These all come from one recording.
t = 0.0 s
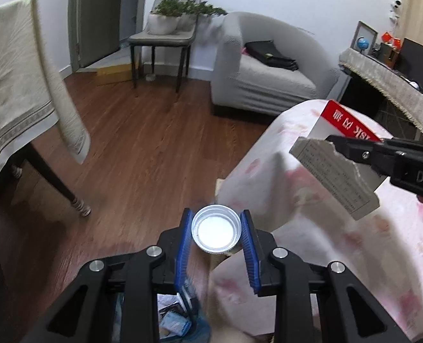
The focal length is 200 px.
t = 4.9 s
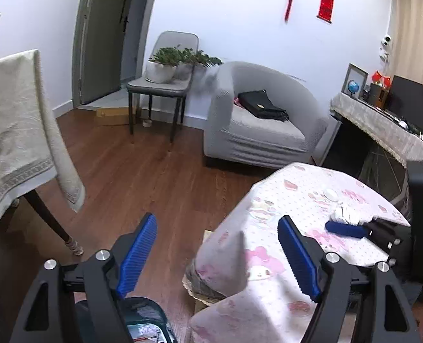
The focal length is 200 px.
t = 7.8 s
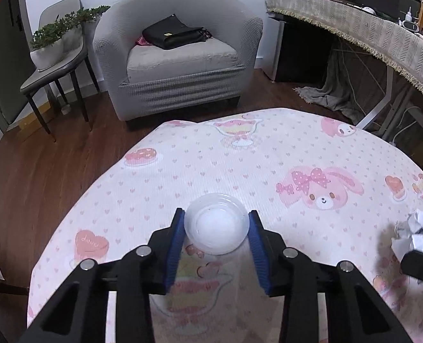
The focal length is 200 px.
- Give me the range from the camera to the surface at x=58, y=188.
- 74.4cm.
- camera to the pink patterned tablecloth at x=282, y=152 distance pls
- 16.5cm.
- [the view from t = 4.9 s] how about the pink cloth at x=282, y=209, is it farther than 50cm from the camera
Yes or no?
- No.
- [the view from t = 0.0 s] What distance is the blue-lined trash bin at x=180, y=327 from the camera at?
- 41.0cm.
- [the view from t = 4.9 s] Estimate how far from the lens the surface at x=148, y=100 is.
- 161.8cm.
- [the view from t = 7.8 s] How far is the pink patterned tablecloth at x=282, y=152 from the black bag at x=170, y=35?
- 89.5cm.
